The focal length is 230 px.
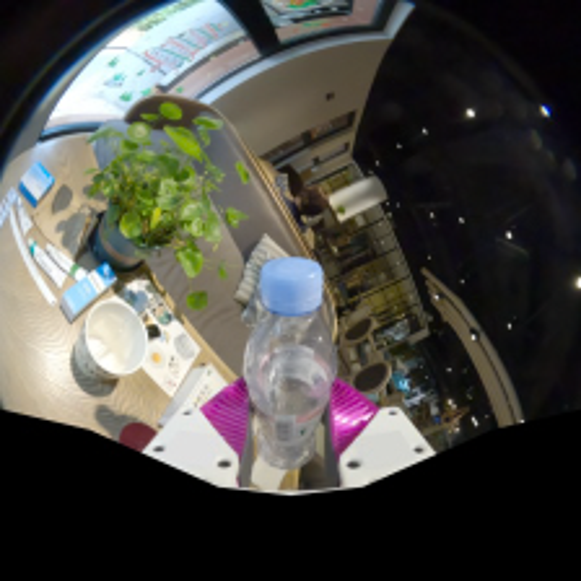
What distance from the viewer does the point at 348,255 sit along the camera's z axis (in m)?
6.06

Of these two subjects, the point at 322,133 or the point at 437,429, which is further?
the point at 437,429

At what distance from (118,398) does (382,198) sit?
539.2 centimetres

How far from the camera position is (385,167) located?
425.9 cm

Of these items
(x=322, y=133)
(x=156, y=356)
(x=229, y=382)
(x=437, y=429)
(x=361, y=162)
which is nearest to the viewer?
(x=156, y=356)

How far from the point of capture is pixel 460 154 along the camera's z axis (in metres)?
1.85

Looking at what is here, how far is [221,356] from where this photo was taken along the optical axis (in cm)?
87.0

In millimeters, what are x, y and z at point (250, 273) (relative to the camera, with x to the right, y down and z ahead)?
(-222, -83, 1194)

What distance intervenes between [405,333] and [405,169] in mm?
4621

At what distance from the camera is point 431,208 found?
3.42 m

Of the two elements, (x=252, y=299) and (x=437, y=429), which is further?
(x=437, y=429)

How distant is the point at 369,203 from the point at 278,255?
4.22 m

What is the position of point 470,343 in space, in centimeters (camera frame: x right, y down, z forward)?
(346.2, 105.3, 323.9)

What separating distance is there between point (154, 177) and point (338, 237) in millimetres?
5980

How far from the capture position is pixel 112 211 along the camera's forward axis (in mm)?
240

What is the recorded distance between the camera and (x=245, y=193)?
3.996ft

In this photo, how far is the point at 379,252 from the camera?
5.92 metres

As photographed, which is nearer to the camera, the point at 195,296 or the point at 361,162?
the point at 195,296

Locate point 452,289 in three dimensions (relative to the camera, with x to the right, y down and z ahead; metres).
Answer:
(3.421, -0.002, 3.932)

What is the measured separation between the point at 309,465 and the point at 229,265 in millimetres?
1078

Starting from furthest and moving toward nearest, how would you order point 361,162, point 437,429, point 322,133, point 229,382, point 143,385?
point 361,162
point 437,429
point 322,133
point 229,382
point 143,385

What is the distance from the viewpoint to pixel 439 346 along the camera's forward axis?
512.8 centimetres

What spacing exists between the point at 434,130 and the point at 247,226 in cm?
305.3
